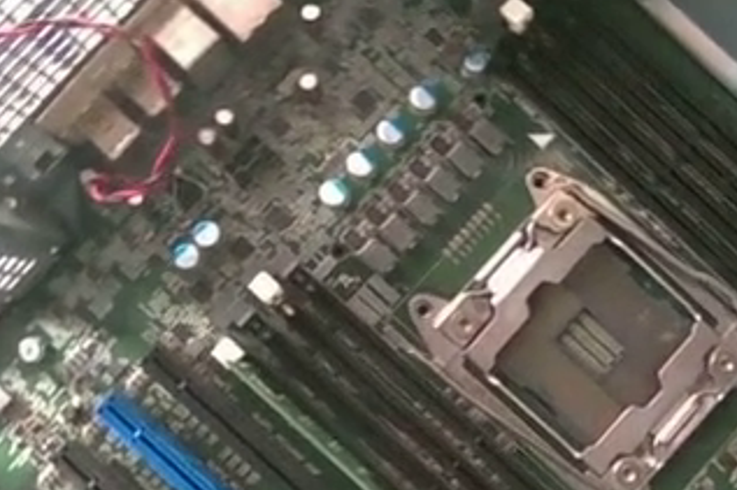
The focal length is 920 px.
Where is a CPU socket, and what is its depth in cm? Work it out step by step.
Pixel: (596, 342)
Endpoints: (498, 253), (694, 428)
Size in pixels = √((694 − 498)² + (428 − 253)²) = 263 px
Real size ≈ 8.3 cm
Depth = focal length × real size / size in pixels = 920 × 8.3 / 263 = 29.0 cm
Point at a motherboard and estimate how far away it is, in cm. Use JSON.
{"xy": [482, 328], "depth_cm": 28.8}
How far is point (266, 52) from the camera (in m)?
0.291
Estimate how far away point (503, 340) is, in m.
0.286
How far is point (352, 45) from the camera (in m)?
0.295
